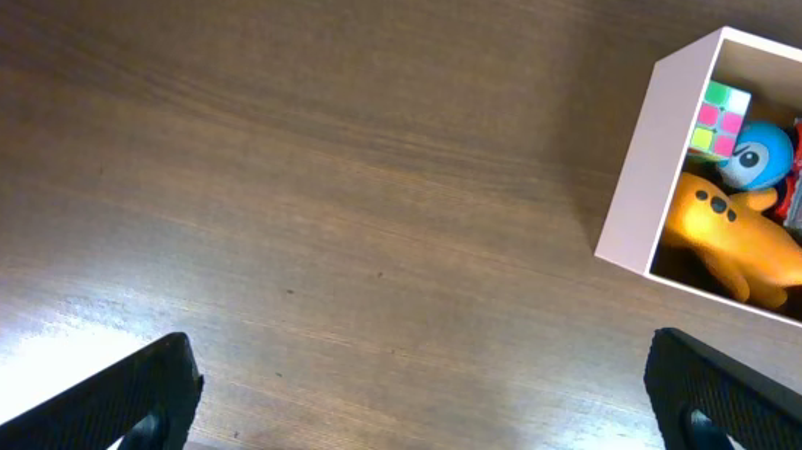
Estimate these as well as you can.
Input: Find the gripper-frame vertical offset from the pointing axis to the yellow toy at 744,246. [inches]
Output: 5.1 inches down.
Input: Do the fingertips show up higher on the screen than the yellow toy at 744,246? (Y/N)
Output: N.
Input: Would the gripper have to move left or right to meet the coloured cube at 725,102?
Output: Right.
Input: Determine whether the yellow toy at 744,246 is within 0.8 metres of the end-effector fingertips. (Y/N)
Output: Y.
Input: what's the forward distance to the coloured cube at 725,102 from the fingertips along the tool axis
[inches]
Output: 11.7 inches.
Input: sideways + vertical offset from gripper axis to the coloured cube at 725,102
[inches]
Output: 9.3 inches to the right, 1.2 inches down.
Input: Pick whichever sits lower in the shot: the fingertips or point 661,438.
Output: Point 661,438.
